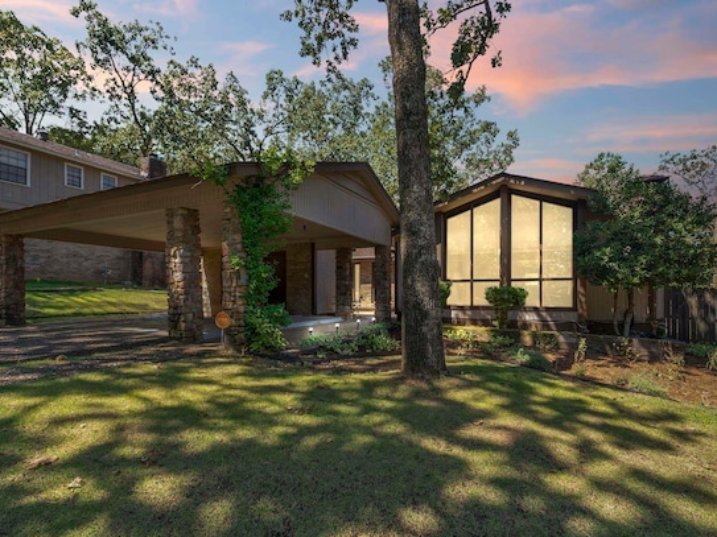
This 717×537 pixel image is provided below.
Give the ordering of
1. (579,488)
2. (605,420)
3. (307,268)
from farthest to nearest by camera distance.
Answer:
(307,268) → (605,420) → (579,488)

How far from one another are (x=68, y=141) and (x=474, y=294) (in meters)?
32.8

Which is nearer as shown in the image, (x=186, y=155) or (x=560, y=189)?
(x=560, y=189)

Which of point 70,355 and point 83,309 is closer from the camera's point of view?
point 70,355

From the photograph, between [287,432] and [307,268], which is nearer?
[287,432]

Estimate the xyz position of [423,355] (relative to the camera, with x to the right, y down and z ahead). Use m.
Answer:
(0.97, 1.31, 5.90)

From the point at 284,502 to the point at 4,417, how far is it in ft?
11.1

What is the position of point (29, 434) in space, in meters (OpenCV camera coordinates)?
(-3.23, 1.64, 3.93)

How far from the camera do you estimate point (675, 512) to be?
3.03 meters

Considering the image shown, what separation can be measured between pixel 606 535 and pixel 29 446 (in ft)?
16.2

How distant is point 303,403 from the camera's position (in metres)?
5.08

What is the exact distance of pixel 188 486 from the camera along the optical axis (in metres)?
3.23

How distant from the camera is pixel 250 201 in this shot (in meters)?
7.70

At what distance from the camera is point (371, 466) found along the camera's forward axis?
3.60 metres

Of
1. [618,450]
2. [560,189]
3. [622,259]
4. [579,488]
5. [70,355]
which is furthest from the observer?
[560,189]

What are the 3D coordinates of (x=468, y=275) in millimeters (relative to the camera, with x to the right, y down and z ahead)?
(4137, 250, 14833)

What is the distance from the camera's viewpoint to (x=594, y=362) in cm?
969

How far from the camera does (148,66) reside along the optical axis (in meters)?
28.9

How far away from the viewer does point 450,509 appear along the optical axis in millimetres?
3017

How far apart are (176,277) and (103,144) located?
1133 inches

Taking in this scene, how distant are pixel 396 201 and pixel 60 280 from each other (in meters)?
20.0

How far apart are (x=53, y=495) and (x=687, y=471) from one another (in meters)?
5.45

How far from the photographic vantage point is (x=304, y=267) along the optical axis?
16.1 meters
